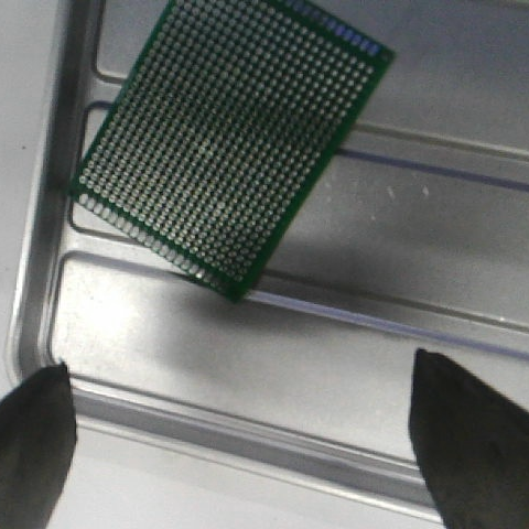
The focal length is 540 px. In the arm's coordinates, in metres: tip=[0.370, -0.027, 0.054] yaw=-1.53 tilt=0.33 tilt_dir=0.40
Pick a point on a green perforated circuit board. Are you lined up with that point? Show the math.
Green perforated circuit board: at (243, 94)
Going straight down, the gripper lands at: (261, 352)
Offset right in the picture ≈ -0.003 m
Offset up in the picture ≈ 0.074 m
Picture right, in the arm's axes = (cos(yaw), sin(yaw)) = (cos(-1.53), sin(-1.53)) = (0.041, -0.999)
Picture up, in the arm's axes = (-sin(yaw), cos(yaw)) = (0.999, 0.041)
Move = offset right × picture right + offset up × picture up = -0.003 × (0.041, -0.999) + 0.074 × (0.999, 0.041) = (0.074, 0.006) m
Goal = tip + move = (0.370, -0.027) + (0.074, 0.006) = (0.444, -0.021) m
Length of the move = √(0.074² + 0.006²) = 0.074 m
Lined up (within 0.02 m)? 0.074 ≥ 0.02, so no
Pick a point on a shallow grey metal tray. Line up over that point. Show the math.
Shallow grey metal tray: at (439, 237)
Going straight down, the gripper lands at: (261, 352)
Offset right in the picture ≈ 0.049 m
Offset up in the picture ≈ 0.033 m
Picture right, in the arm's axes = (cos(yaw), sin(yaw)) = (cos(-1.53), sin(-1.53)) = (0.041, -0.999)
Picture up, in the arm's axes = (-sin(yaw), cos(yaw)) = (0.999, 0.041)
Move = offset right × picture right + offset up × picture up = 0.049 × (0.041, -0.999) + 0.033 × (0.999, 0.041) = (0.035, -0.048) m
Goal = tip + move = (0.370, -0.027) + (0.035, -0.048) = (0.405, -0.075) m
Length of the move = √(0.035² + (-0.048)²) = 0.059 m
Lined up to begin with (within 0.02 m)? 0.059 ≥ 0.02, so no
